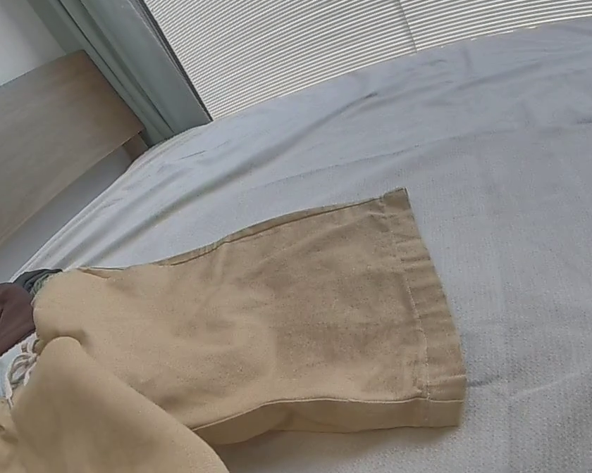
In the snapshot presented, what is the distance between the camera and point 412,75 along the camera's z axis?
0.699 m

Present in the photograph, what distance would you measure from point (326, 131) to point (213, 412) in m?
0.498

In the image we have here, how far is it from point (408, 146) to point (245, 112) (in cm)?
76.2

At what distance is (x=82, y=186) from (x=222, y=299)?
107.0 cm

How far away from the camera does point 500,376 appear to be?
0.548 ft

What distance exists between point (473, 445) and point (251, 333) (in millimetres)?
162

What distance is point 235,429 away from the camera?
0.176m

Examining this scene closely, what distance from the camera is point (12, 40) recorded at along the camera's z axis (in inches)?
38.69

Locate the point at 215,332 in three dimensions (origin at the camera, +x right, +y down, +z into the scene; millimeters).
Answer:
(-60, 71, 260)

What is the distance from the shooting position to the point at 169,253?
18.04 inches

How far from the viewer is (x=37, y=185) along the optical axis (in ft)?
3.102

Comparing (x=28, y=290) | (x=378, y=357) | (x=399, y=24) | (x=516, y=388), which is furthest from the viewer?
(x=399, y=24)

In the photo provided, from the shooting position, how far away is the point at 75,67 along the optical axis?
1.136 meters

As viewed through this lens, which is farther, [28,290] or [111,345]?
[28,290]

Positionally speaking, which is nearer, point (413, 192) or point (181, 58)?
point (413, 192)

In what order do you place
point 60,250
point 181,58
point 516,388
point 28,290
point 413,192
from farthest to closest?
point 181,58 > point 60,250 > point 28,290 > point 413,192 > point 516,388

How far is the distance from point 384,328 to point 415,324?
1.9 cm

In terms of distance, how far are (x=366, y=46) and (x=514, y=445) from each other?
1117 mm

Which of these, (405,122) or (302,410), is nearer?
(302,410)

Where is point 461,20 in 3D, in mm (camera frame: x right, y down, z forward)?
(459, -592, 913)

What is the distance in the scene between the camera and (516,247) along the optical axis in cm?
23.8

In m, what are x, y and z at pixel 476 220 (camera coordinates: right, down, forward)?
(0.141, -0.016, 0.278)

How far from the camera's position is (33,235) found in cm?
92.1
